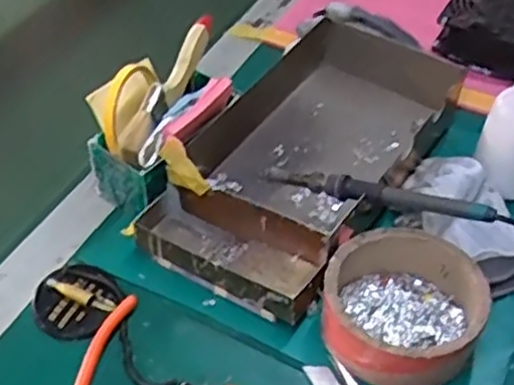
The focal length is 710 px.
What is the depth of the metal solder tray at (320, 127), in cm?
66.9
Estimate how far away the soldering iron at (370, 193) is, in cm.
59.1
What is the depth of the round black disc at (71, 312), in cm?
58.6
